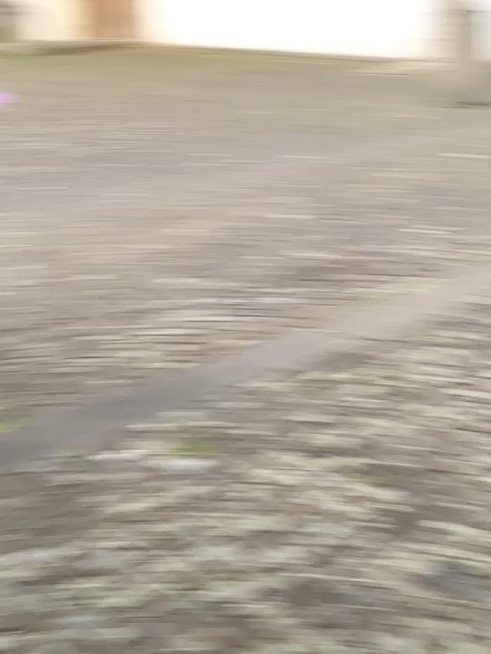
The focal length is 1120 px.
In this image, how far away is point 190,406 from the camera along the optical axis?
13.5ft

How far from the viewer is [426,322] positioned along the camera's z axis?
4.79 metres

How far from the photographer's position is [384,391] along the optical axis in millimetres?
4087

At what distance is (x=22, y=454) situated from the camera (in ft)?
12.4

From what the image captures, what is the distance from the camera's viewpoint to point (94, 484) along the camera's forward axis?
3493 mm

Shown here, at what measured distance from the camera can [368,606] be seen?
2.72m

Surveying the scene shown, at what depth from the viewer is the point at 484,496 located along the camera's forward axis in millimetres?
3234

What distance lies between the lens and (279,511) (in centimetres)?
323

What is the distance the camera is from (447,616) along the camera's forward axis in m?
2.65

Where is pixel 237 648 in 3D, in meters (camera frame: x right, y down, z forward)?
(-0.02, 0.73, 2.59)
